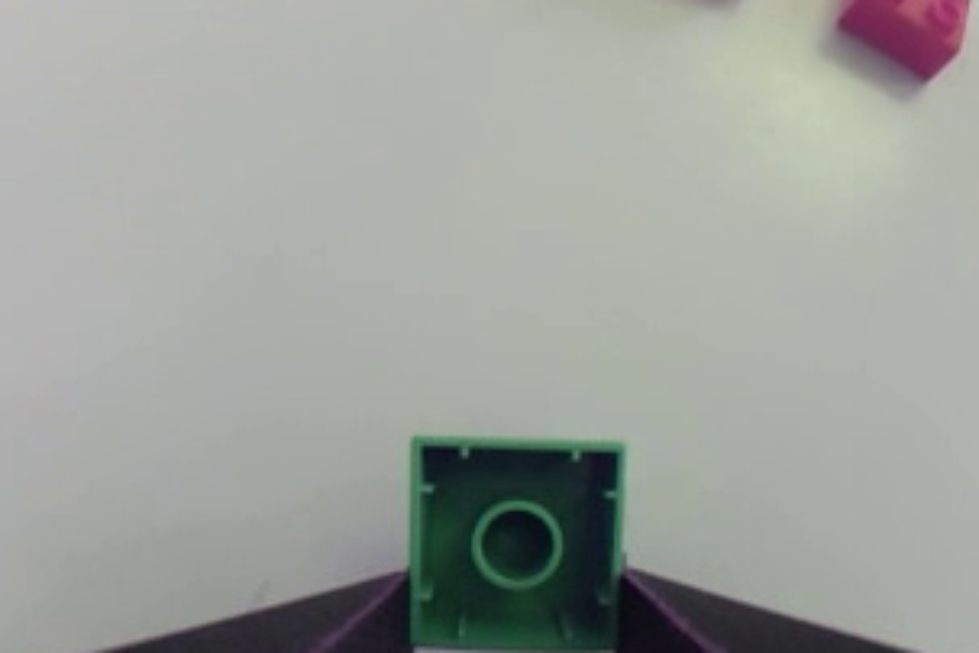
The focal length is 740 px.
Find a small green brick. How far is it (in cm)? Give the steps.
Position in the image: (518, 499)
Opposite edges: (512, 647), (519, 440)
Size in the image = sqrt((519 - 512)^2 + (647 - 440)^2) = 207 px
Physical size ≈ 3.2 cm
Distance = focal length * physical size / size in the image = 740 * 3.2 / 207 = 11.4 cm
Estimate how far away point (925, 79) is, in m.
0.17
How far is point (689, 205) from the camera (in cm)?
16.4
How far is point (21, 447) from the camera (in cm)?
15.9
